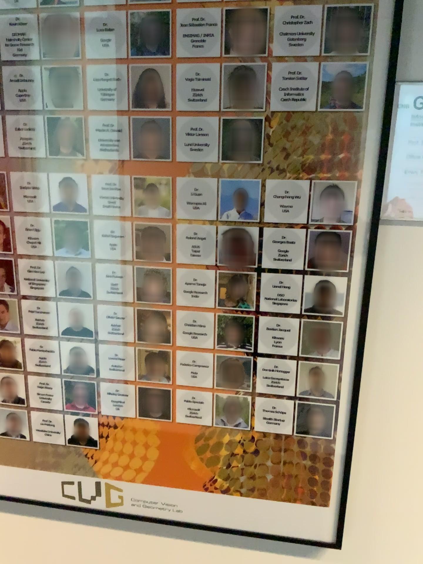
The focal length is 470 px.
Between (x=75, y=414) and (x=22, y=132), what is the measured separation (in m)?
0.55

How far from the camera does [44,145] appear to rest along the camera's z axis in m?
0.83

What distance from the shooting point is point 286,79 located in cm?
74

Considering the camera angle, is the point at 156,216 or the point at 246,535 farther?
the point at 246,535

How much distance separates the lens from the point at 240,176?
79 centimetres

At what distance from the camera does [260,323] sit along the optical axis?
841mm

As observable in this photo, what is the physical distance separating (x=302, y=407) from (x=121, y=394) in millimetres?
350

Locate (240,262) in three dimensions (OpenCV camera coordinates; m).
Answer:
(0.05, -0.02, 0.82)

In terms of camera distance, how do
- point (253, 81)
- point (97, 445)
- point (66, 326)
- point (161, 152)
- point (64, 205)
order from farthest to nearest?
point (97, 445) > point (66, 326) > point (64, 205) > point (161, 152) > point (253, 81)

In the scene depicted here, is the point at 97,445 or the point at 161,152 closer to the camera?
the point at 161,152

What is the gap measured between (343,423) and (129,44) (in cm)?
75

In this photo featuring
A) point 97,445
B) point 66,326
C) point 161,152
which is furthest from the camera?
point 97,445

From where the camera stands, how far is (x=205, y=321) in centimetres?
86

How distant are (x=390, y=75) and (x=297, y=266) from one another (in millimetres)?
331

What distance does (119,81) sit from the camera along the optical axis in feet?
2.56

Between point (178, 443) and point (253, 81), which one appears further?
point (178, 443)

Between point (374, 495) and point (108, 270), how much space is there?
2.20 feet

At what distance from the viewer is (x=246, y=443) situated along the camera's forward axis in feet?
2.98

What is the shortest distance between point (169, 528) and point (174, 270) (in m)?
0.58

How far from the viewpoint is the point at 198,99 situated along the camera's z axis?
763 millimetres

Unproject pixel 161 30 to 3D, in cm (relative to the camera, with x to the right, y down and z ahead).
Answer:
(-8, -39, 75)

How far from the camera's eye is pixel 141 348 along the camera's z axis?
2.94ft

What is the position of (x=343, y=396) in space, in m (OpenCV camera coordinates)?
(0.24, 0.22, 0.85)
